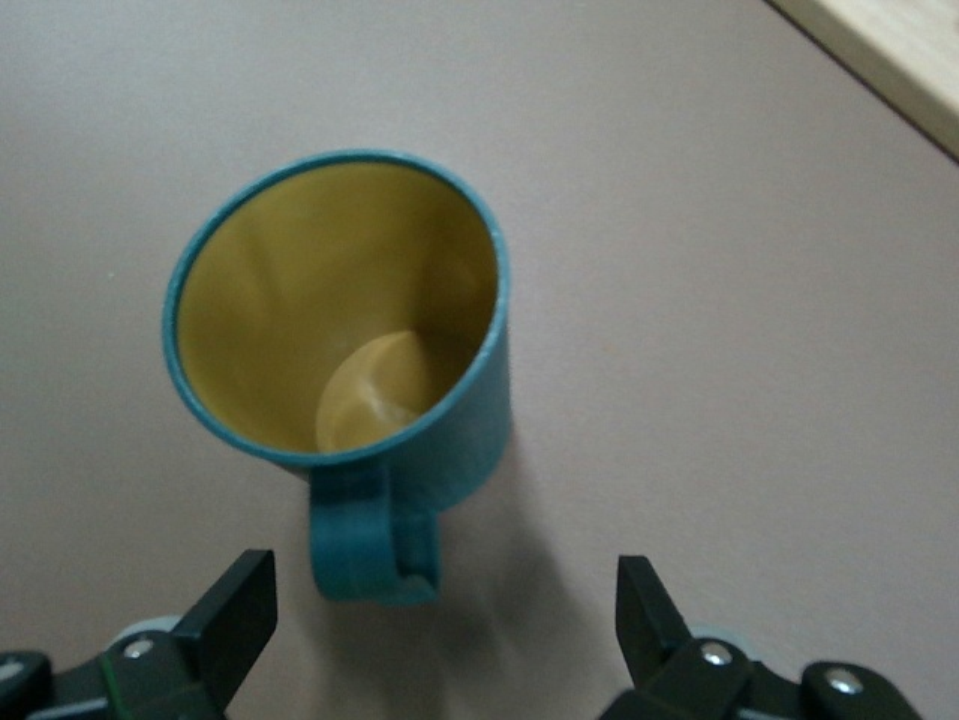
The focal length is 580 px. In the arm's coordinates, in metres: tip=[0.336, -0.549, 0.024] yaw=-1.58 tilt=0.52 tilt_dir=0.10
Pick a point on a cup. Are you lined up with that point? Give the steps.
Cup: at (334, 311)
Going straight down, the gripper lands at: (460, 593)
Error right in the picture ≈ -0.040 m
Error up in the picture ≈ 0.089 m
Picture right, in the arm's axes = (cos(yaw), sin(yaw)) = (cos(-1.58), sin(-1.58)) = (-0.009, -1.000)
Picture up, in the arm's axes = (-sin(yaw), cos(yaw)) = (1.000, -0.009)
Move = error right × picture right + error up × picture up = -0.040 × (-0.009, -1.000) + 0.089 × (1.000, -0.009) = (0.089, 0.039) m
Target = tip + move = (0.336, -0.549) + (0.089, 0.039) = (0.425, -0.510) m
Distance to move = √(0.089² + 0.039²) = 0.097 m
Lined up (within 0.02 m)? 0.097 ≥ 0.02, so no
